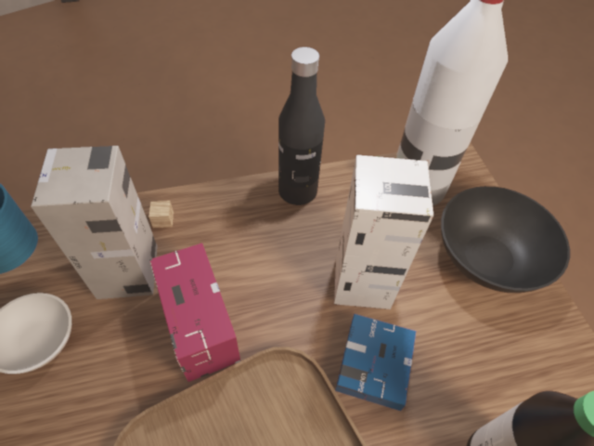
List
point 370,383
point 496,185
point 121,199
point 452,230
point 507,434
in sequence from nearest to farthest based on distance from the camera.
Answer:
1. point 507,434
2. point 121,199
3. point 370,383
4. point 452,230
5. point 496,185

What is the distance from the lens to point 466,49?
486 mm

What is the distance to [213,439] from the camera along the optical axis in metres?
0.48

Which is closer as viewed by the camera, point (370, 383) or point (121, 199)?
point (121, 199)

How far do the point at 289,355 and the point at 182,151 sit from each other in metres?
1.37

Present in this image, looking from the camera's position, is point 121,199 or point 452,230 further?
point 452,230

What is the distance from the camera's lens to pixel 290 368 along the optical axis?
531 mm

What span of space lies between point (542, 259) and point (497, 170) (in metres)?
1.27

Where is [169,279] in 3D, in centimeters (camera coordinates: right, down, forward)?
(-14.3, 6.3, 51.2)

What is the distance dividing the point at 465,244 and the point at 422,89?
22.8 centimetres

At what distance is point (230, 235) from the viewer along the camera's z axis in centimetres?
64.1

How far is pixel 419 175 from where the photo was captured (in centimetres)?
44.9

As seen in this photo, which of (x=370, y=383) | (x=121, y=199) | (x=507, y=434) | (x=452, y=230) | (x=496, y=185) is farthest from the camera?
(x=496, y=185)

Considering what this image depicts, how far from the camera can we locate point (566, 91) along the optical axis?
207.2 cm

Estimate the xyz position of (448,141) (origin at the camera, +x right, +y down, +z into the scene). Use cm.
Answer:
(19.1, -10.2, 57.3)

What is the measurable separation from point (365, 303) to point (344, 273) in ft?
0.25

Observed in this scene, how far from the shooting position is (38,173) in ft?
5.51

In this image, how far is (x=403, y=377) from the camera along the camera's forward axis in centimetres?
50.6

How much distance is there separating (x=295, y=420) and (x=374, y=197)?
0.26 m

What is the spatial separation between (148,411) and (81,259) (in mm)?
179

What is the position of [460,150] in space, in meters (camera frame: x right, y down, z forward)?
(0.214, -0.094, 0.596)

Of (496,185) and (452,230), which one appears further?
(496,185)

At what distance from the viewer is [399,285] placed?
0.53 m
